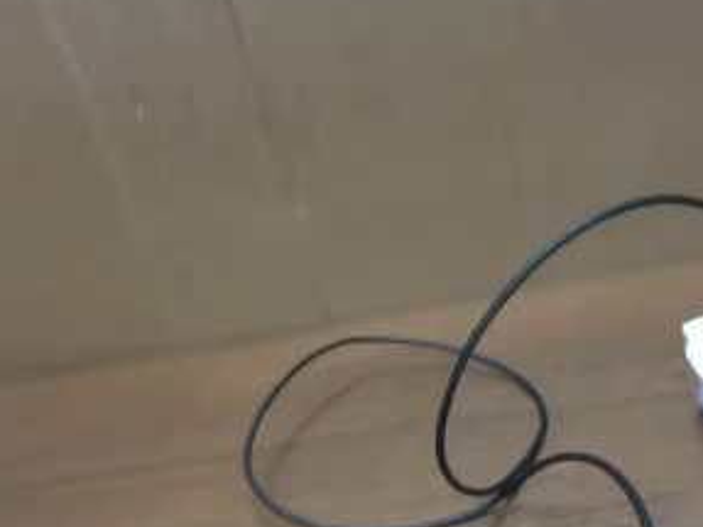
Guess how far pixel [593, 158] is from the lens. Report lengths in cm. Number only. 61.2
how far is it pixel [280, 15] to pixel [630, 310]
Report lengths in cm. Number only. 34.0
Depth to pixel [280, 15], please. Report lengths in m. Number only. 0.598
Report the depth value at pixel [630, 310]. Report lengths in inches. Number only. 23.5
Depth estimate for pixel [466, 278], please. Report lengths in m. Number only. 0.671
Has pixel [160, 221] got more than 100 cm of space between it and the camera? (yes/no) No
